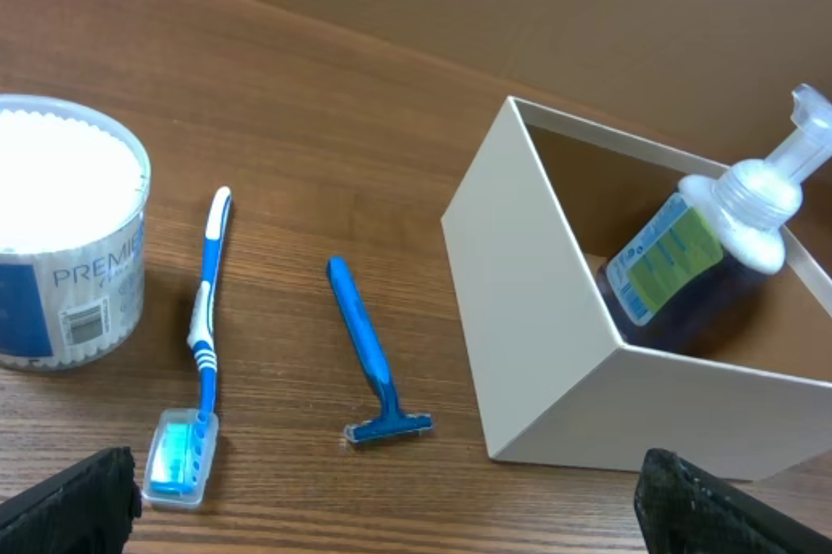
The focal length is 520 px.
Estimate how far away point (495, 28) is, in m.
0.564
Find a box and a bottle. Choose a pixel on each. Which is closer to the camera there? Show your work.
Box: at (786, 379), depth ≈ 21.5 cm
Bottle: at (704, 251), depth ≈ 30.6 cm
Compare the depths: 21.5 < 30.6
Closer to the camera: box
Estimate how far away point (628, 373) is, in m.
0.204
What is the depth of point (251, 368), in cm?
25.4
